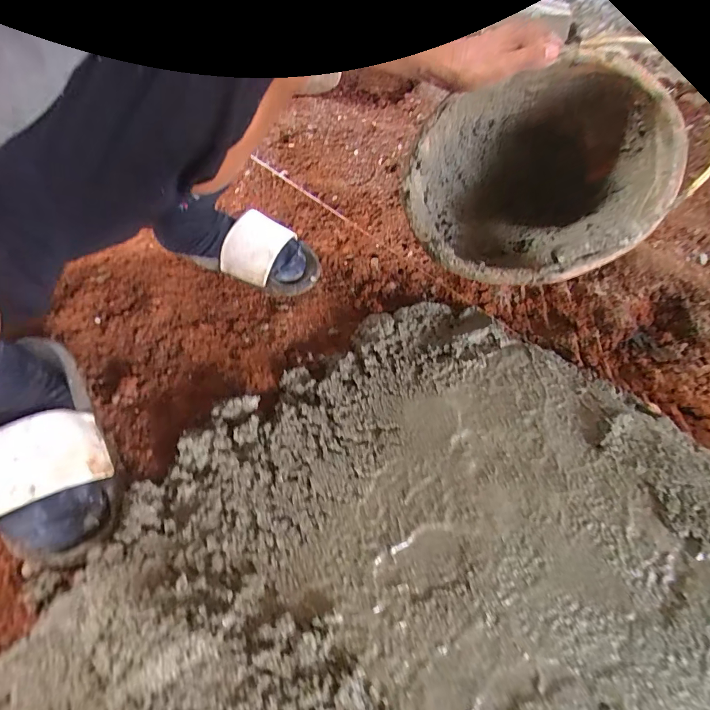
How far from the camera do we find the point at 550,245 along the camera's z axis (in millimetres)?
565

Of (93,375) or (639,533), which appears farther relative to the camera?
(93,375)

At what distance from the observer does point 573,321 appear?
0.609m

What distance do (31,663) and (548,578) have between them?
41.6 cm

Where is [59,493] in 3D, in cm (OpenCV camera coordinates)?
(-27.4, 12.8, 38.3)

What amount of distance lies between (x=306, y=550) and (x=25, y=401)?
29.8 cm

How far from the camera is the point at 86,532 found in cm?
38.2

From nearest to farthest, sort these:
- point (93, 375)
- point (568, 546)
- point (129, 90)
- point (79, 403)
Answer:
point (129, 90) < point (568, 546) < point (79, 403) < point (93, 375)

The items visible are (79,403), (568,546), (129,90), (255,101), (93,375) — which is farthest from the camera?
(93,375)

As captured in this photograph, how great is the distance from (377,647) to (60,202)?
0.456m

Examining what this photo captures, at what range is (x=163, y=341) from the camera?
21.14 inches

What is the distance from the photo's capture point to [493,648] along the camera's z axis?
33.4 centimetres

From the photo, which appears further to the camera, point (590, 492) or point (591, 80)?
point (591, 80)

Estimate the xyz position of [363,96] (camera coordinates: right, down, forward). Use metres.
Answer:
(0.020, -0.613, 0.981)

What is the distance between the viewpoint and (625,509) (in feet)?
1.341

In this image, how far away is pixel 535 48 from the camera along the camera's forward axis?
0.433 meters

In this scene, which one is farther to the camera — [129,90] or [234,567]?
[234,567]

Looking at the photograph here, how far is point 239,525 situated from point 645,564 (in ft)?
1.229

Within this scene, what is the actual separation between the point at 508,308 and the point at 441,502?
0.327 m

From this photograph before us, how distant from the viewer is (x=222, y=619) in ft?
1.062

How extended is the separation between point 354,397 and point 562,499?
23.6cm

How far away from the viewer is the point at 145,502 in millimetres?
386

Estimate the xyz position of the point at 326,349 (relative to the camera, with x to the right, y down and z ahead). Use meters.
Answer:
(-0.037, -0.007, 0.542)
